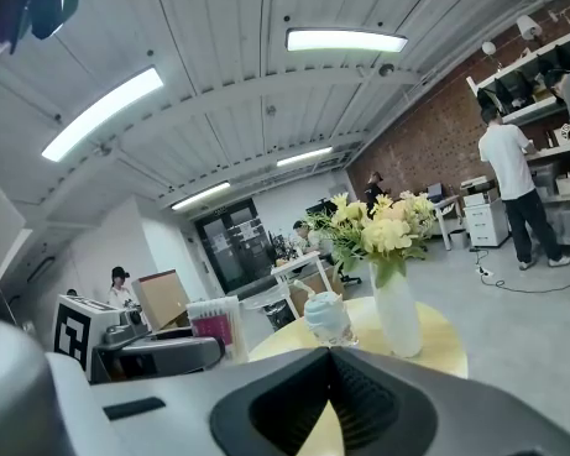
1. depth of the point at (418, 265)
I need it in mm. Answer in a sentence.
The camera is separated from the point at (418, 265) by 2184 millimeters.
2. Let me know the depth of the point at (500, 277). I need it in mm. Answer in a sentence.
Measured from the camera, the point at (500, 277) is 959 millimeters away.
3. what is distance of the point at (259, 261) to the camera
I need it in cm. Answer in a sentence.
The estimated depth of the point at (259, 261) from the camera is 477.6 centimeters.
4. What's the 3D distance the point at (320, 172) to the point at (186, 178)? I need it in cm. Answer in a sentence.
The segment joining the point at (320, 172) and the point at (186, 178) has a length of 317.2 centimeters.
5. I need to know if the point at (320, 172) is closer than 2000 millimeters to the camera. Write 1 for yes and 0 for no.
0
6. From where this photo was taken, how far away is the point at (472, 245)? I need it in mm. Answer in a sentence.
The point at (472, 245) is at a depth of 1696 millimeters.
